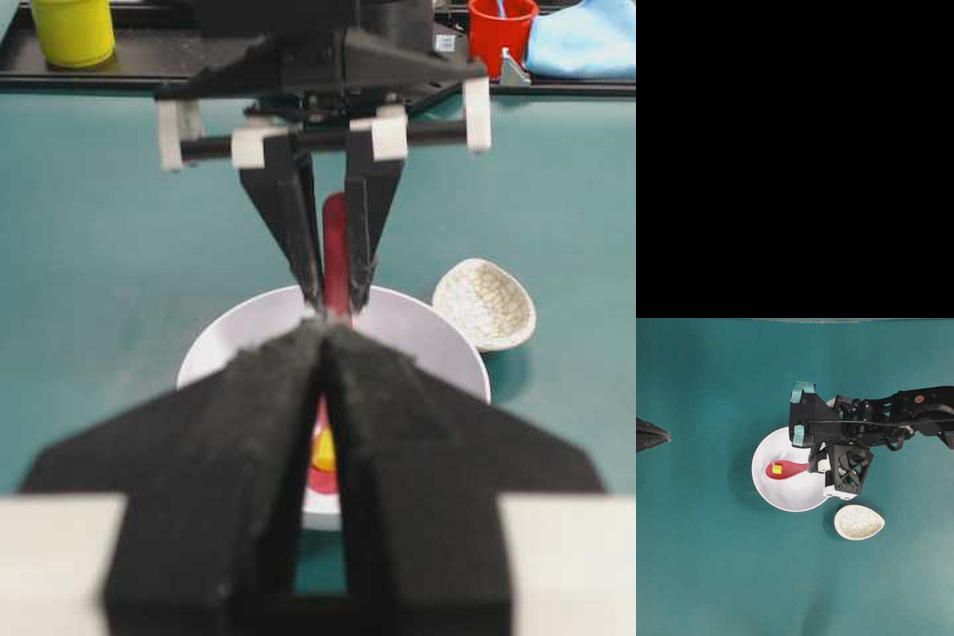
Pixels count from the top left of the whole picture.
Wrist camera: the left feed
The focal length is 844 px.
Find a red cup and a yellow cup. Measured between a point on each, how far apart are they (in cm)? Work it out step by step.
Red cup: at (501, 32), depth ≈ 72.8 cm
Yellow cup: at (72, 27), depth ≈ 73.1 cm
Difference in the image plane ≈ 37.2 cm
Depth difference = 73.1 - 72.8 = 0.3 cm
Distance = √(difference in the image plane² + depth difference²) = √(37.2² + 0.3²) = 37.2 cm
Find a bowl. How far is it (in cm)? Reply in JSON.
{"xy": [435, 347], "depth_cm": 43.3}
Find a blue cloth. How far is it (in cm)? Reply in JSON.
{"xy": [600, 37], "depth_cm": 74.8}
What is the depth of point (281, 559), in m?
0.07
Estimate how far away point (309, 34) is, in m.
0.29
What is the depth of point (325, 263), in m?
0.33
